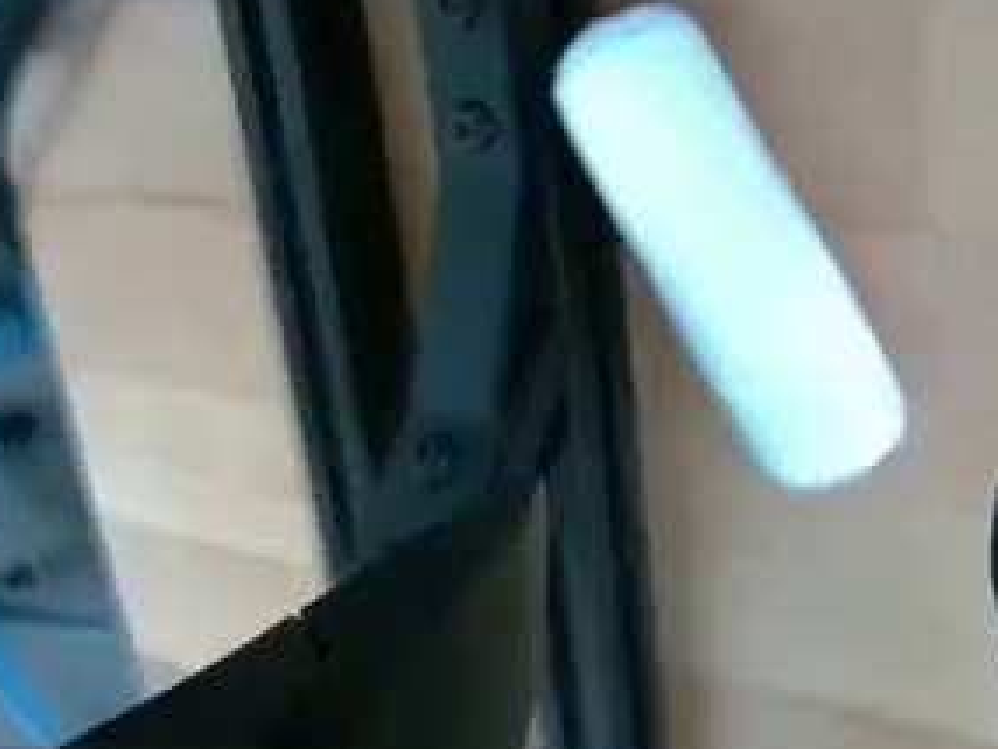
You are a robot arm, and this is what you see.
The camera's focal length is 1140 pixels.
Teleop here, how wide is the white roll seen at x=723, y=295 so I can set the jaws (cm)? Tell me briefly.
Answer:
Close to 3 centimeters.
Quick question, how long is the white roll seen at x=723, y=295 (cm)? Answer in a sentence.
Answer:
I make the white roll seen at x=723, y=295 about 8 centimeters.
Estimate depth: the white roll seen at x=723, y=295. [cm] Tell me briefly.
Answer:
About 18 centimeters from the camera.
